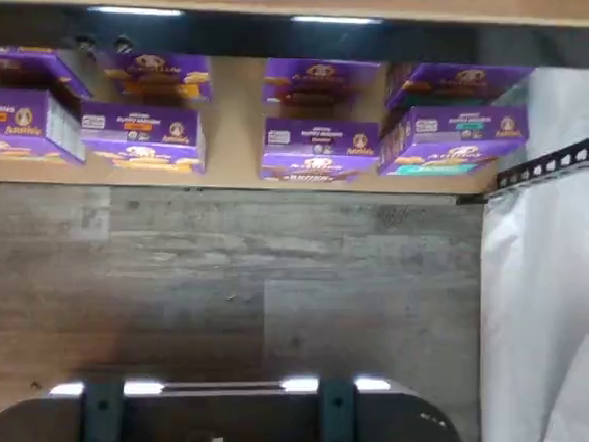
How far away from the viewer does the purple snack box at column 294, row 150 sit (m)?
Approximately 0.742 metres.

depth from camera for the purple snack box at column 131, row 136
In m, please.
Approximately 0.738 metres.

